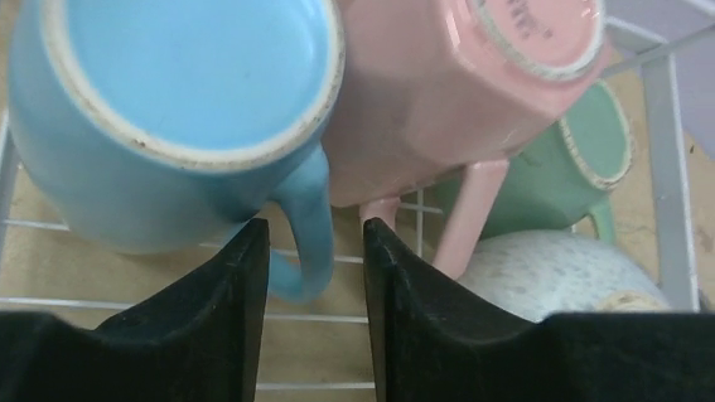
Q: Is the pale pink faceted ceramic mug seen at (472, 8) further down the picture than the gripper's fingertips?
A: No
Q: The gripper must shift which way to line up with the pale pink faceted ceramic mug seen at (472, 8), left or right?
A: Right
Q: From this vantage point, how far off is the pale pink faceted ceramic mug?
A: Approximately 11.5 centimeters
